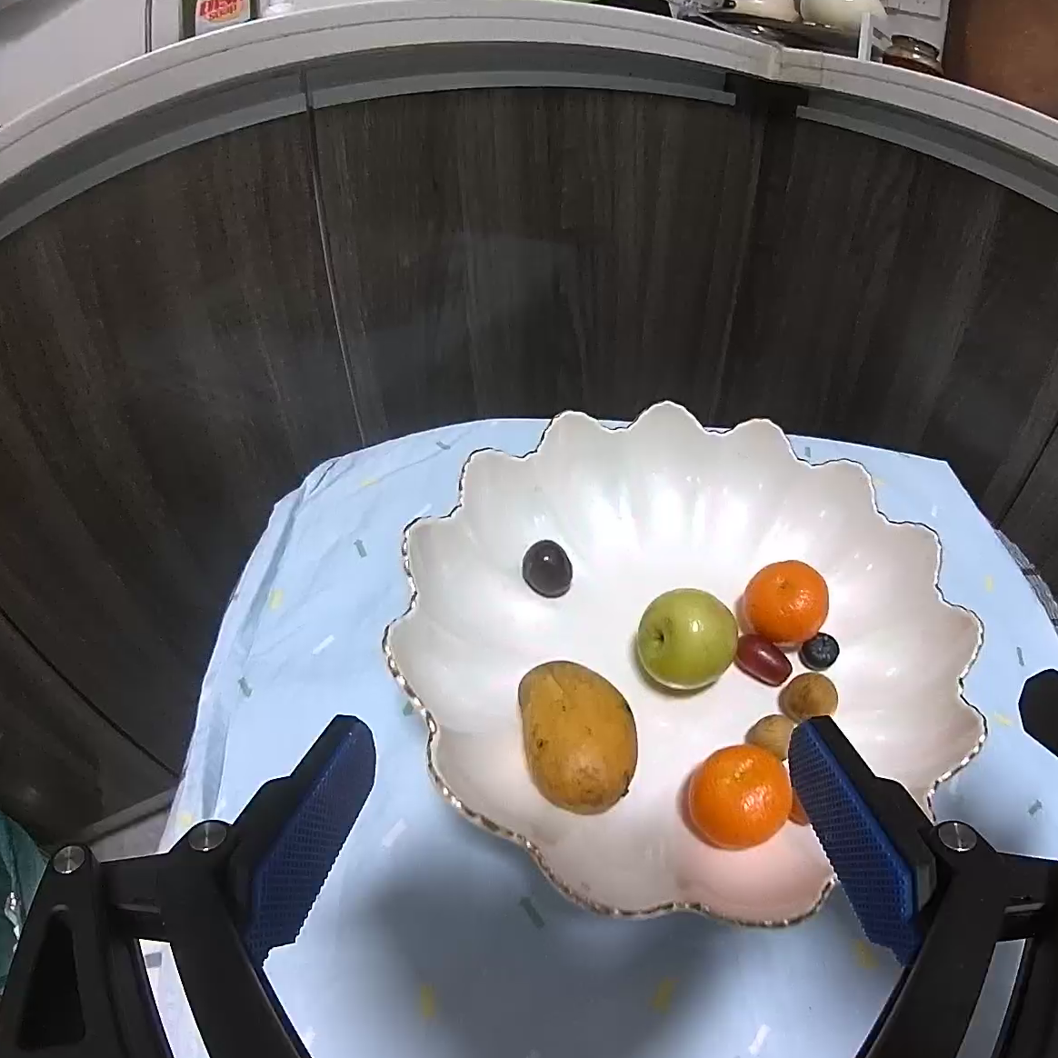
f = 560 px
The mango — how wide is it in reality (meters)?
0.047 m.
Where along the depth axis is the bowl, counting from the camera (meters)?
0.278 m.
